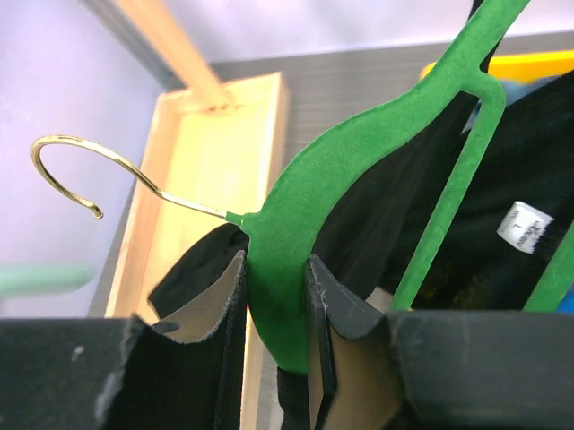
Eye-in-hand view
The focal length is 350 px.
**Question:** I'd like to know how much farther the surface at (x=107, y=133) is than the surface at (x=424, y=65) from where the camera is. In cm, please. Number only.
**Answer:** 8.6

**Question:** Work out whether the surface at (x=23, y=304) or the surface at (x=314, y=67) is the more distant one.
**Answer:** surface at (x=314, y=67)

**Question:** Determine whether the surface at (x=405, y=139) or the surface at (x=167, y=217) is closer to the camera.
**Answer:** surface at (x=405, y=139)

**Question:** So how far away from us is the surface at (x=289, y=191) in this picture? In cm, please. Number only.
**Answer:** 12.2

